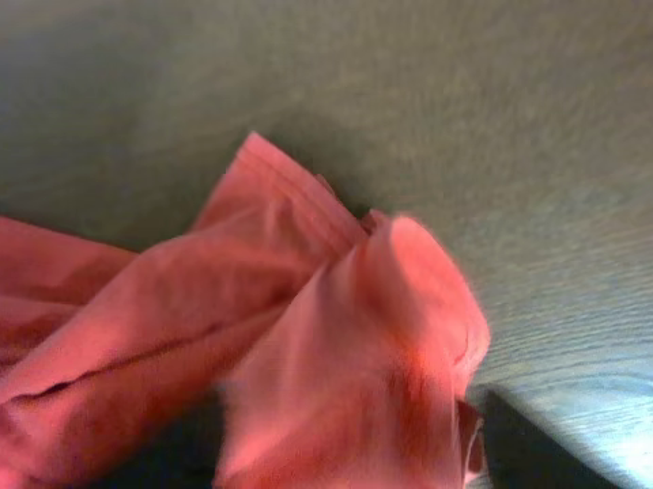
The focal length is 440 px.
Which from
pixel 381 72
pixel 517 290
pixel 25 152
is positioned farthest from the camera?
pixel 25 152

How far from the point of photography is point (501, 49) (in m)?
0.213

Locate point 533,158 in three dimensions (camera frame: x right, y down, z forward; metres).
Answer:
(0.100, -0.041, 0.205)

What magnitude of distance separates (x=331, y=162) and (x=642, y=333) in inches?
6.55

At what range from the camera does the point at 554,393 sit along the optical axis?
195 millimetres

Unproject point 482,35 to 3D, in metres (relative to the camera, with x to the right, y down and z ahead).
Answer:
(0.078, -0.105, 0.215)

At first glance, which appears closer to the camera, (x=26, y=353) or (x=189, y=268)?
(x=189, y=268)

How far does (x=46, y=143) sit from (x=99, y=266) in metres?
0.084

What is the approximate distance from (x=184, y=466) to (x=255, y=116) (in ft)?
0.651

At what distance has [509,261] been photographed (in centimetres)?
20.4

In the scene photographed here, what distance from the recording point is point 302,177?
0.218 meters

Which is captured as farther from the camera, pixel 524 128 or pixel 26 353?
pixel 26 353

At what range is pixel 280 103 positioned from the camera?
0.234 metres

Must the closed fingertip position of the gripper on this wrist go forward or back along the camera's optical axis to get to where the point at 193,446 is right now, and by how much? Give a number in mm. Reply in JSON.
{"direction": "back", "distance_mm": 24}

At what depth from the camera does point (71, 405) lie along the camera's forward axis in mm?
216

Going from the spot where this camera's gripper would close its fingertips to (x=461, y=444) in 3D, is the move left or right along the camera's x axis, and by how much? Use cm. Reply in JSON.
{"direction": "right", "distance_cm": 5.0}

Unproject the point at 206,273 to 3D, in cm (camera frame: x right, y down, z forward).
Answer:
(-5.6, 1.4, 21.0)

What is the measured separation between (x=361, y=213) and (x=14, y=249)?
0.188m

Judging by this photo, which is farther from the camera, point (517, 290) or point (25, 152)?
point (25, 152)

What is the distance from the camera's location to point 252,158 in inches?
8.98

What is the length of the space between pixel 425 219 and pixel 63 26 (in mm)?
239

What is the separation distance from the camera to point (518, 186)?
0.206 m

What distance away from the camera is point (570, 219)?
0.655 ft

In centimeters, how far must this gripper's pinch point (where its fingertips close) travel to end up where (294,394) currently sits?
9.9

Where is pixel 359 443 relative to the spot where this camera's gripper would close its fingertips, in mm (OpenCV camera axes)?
(9, 48, 88)

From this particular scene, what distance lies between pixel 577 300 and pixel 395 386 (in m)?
0.094

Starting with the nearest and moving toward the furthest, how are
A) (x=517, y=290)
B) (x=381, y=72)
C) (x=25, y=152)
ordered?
(x=517, y=290), (x=381, y=72), (x=25, y=152)
